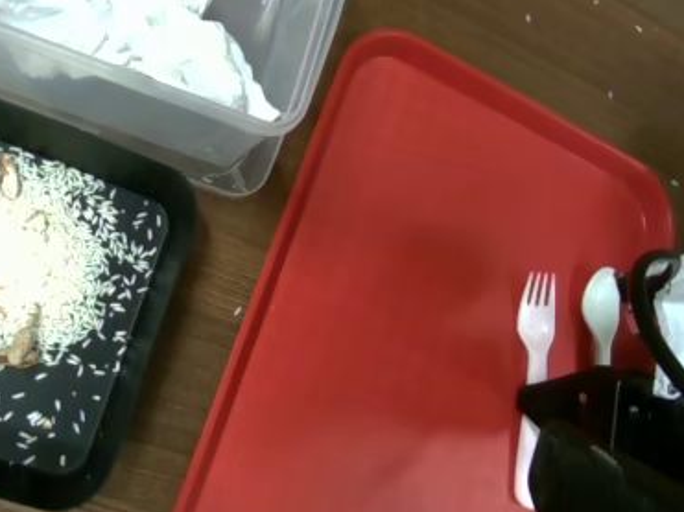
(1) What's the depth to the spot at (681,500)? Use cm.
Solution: Approximately 7.4 centimetres.
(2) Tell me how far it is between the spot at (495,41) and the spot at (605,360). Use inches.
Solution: The distance is about 10.0 inches.
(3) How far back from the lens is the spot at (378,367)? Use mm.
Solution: Depth: 399 millimetres.
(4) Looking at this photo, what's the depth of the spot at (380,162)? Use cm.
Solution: Looks like 42.5 centimetres.
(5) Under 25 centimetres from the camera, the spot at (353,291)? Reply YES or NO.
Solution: NO
